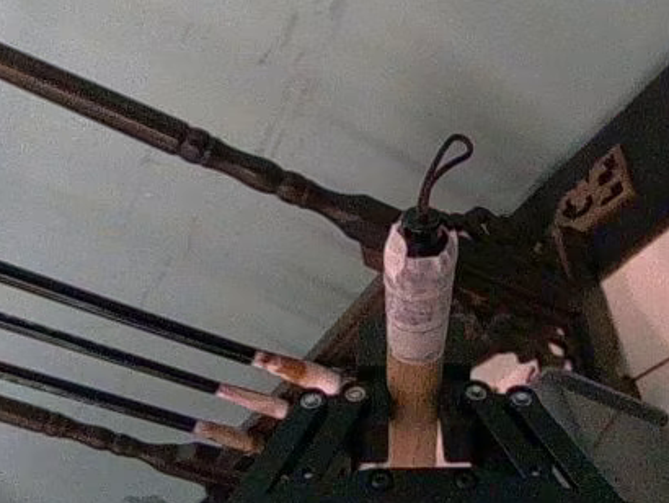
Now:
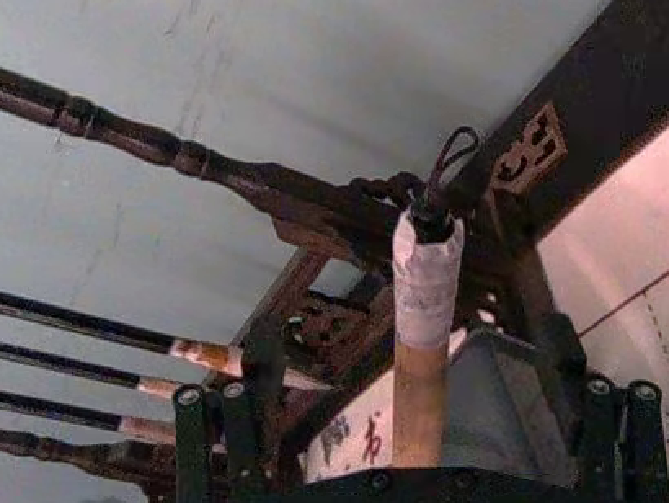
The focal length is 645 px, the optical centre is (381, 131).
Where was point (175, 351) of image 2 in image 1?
[256, 362]
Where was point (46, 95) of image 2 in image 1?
[171, 125]
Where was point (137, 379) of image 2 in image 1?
[217, 386]
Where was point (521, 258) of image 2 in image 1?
[587, 296]
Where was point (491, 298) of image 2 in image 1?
[560, 332]
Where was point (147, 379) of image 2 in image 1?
[226, 386]
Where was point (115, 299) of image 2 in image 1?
[181, 305]
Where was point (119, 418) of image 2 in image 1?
[195, 421]
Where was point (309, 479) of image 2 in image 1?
hidden
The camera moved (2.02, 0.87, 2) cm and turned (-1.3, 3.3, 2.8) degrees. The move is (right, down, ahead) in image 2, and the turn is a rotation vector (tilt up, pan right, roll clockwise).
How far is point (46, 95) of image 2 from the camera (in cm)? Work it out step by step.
In image 1: (171, 125)
Lens distortion: small
With the camera's turn undone = (171, 125) rotated by (1.3, -3.3, -2.8) degrees = (129, 121)
Parallax in x = 129 − 46 = 83 px
Pixels from centre = 129 − 381 = -252 px
Depth = (focal length × move right − pixels from centre × move ahead) ÷ parallax = (645 × 2.02 − (-252) × 2) ÷ 83 = (1302.9 − (-504)) ÷ 83 = 1806.9 ÷ 83 = 21.8 cm
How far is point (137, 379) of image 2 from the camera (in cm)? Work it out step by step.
In image 1: (217, 386)
Lens distortion: small
With the camera's turn undone = (217, 386) rotated by (1.3, -3.3, -2.8) degrees = (191, 382)
Parallax in x = 191 − 137 = 54 px
Pixels from centre = 191 − 381 = -190 px
Depth = (focal length × move right − pixels from centre × move ahead) ÷ parallax = (645 × 2.02 − (-190) × 2) ÷ 54 = (1302.9 − (-380)) ÷ 54 = 1682.9 ÷ 54 = 31.2 cm
